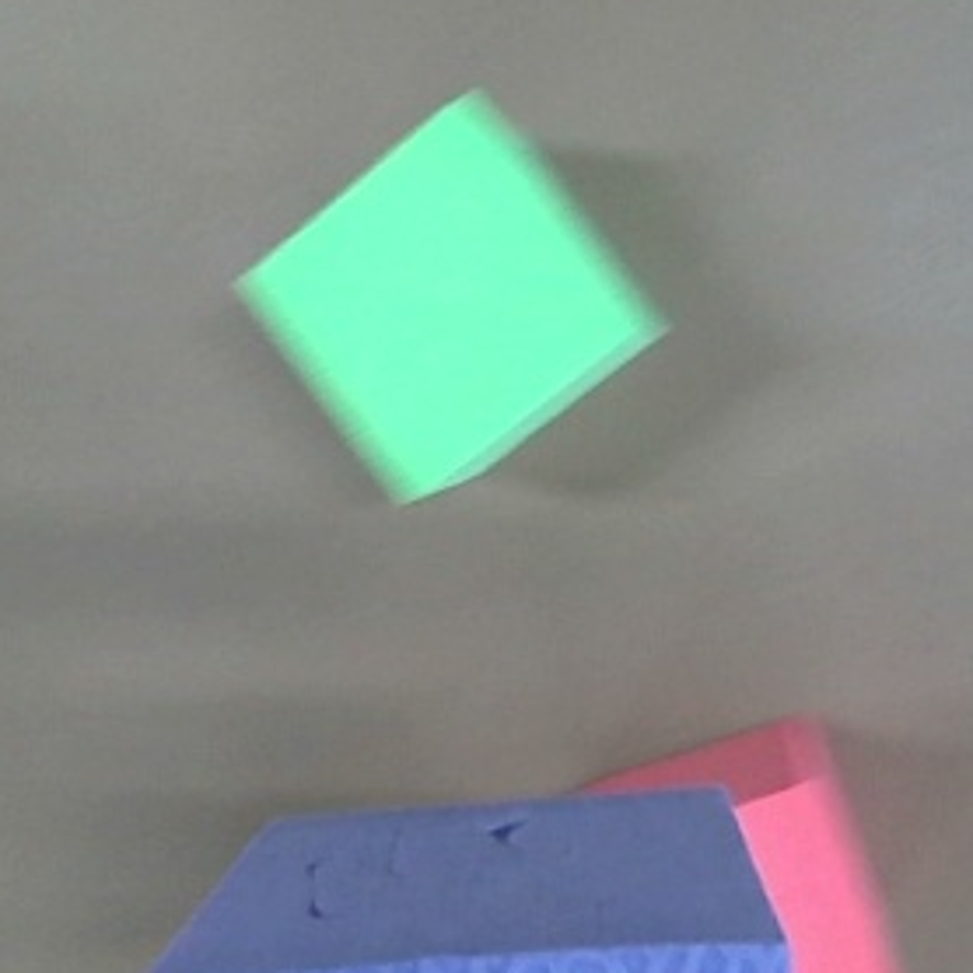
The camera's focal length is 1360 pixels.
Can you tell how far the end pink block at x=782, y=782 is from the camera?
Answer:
0.30 m
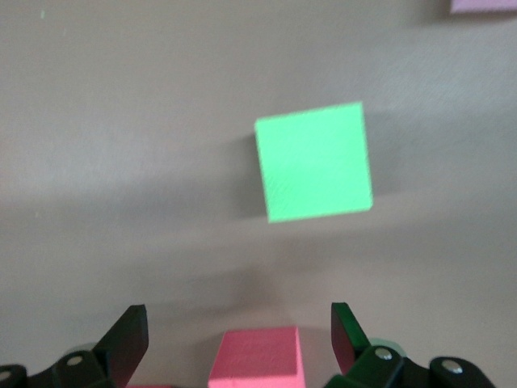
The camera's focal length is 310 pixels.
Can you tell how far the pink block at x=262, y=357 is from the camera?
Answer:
0.22 m
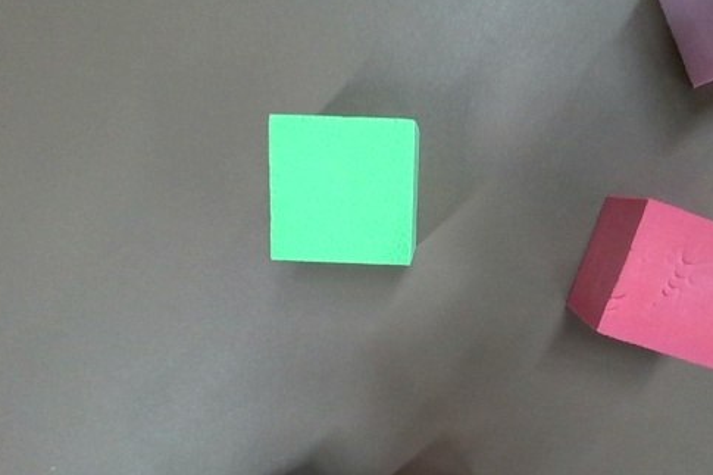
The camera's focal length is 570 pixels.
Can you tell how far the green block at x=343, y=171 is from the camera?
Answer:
0.23 m
